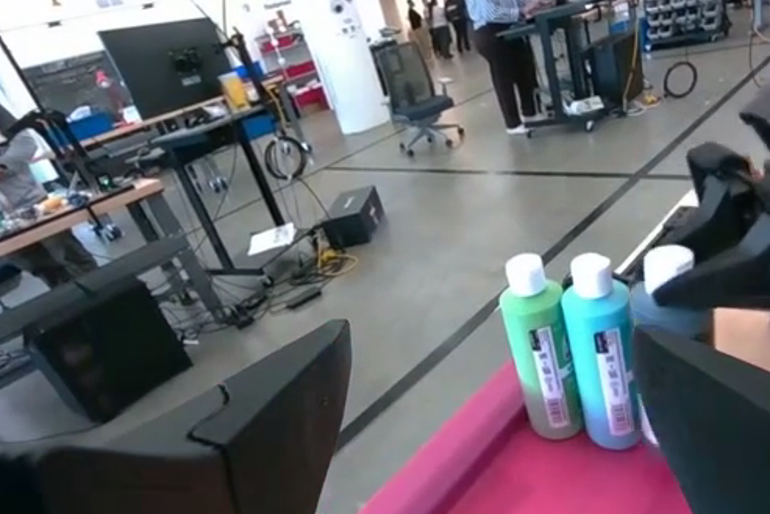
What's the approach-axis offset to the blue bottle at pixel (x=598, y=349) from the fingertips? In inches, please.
Looks like 8.6 in.
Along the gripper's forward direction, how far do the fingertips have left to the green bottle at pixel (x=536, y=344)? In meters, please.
Around 0.244 m forward.
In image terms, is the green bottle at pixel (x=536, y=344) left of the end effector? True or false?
False.
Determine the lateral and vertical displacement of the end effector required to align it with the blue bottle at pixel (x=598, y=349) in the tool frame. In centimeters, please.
It's 9.7 cm to the right and 13.0 cm down in the gripper's frame.
